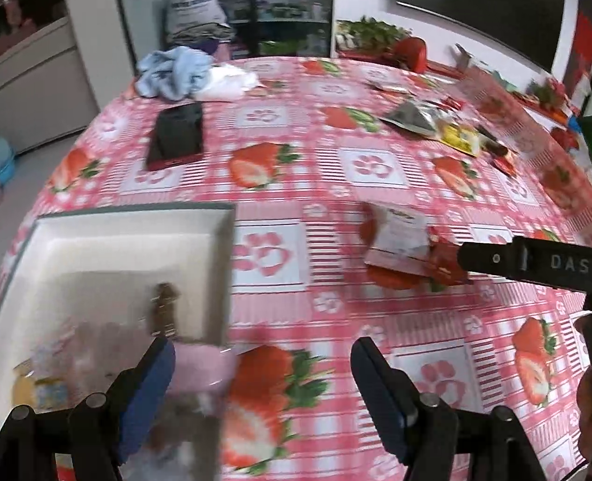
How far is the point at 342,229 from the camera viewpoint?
0.833 ft

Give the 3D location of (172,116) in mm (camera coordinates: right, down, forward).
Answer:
(-177, -191, 372)

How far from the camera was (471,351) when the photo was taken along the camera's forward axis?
0.609 feet

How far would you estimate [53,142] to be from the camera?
1.425 m

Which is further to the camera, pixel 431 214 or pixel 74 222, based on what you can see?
pixel 431 214

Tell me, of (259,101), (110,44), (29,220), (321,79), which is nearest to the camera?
(29,220)

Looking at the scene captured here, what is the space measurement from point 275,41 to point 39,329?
73.86 inches

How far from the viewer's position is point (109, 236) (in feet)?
0.746

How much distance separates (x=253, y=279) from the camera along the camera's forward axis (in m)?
0.217

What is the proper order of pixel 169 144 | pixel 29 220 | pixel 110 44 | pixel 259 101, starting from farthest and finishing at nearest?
pixel 110 44 > pixel 259 101 > pixel 169 144 > pixel 29 220

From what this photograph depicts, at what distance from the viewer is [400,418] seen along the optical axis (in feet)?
0.215

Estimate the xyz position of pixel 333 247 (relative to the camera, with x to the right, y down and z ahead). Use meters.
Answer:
(0.032, 0.006, 0.240)

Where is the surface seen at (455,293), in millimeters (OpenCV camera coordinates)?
(140, 42, 219)

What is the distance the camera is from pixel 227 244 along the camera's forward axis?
0.218m

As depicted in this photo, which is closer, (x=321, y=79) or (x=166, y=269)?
(x=166, y=269)

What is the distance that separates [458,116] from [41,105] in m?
2.161

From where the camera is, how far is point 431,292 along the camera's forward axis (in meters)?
0.218

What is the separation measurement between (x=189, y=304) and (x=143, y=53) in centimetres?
150.3

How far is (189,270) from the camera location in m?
0.214

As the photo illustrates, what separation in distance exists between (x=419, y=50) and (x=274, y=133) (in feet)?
4.776

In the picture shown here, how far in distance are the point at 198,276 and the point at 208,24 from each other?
4.571 ft

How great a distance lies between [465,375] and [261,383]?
0.505 ft

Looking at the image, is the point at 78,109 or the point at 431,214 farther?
the point at 78,109
